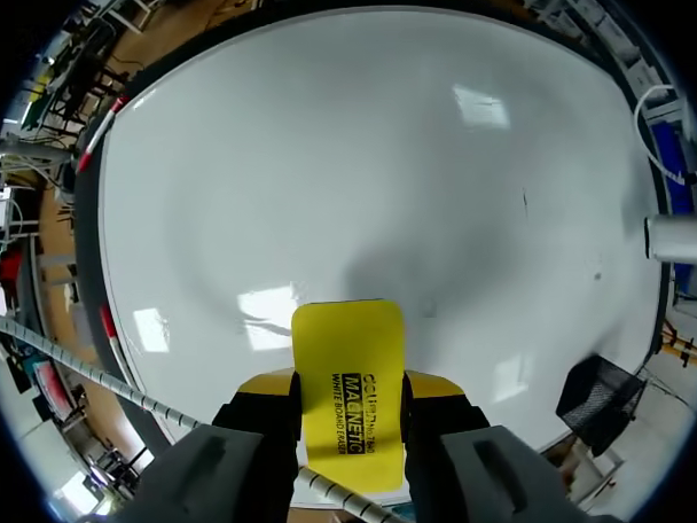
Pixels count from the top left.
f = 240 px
Prompt: depth from camera for the point at 407,401
A. 81 mm
B. 148 mm
C. 24 mm
D. 44 mm
Response: A.

Prompt: I'd like the distance from the camera to the point at 288,266.
A. 170 mm
B. 94 mm
Response: A.

Prompt: From this vantage point, how far off is the point at 533,359?
A. 166 mm
B. 644 mm
C. 85 mm
D. 327 mm
Response: A.

Prompt: Is the point at 175,314 more in the foreground than the point at 446,92?
A. No
B. Yes
Response: A.

Prompt: How far from the camera would you say the point at 239,119 is?
A. 59 mm
B. 36 mm
C. 98 mm
D. 163 mm
Response: D.

Prompt: i need the depth for the point at 378,100
A. 267 mm
B. 157 mm
Response: B.

